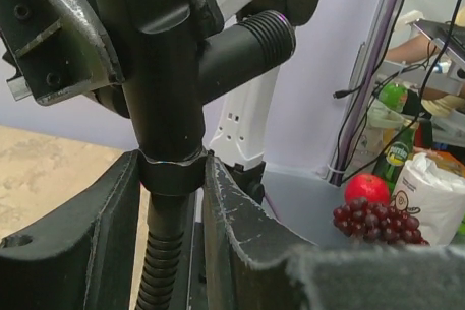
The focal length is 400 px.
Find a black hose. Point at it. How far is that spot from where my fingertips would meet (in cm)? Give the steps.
Where the fingertips would meet: at (171, 164), depth ≈ 14.8 cm
Black hose: at (168, 211), depth ≈ 14.4 cm
Forward = object depth - fingertip depth = 14.4 - 14.8 = -0.4 cm
Right of the fingertips ≈ -0.1 cm
Down from the fingertips ≈ 1.7 cm
Distance = √(forward² + right² + down²) = √((-0.4)² + (-0.1)² + 1.7²) = 1.7 cm
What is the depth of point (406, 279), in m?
0.032
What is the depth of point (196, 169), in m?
0.137
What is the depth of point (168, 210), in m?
0.144
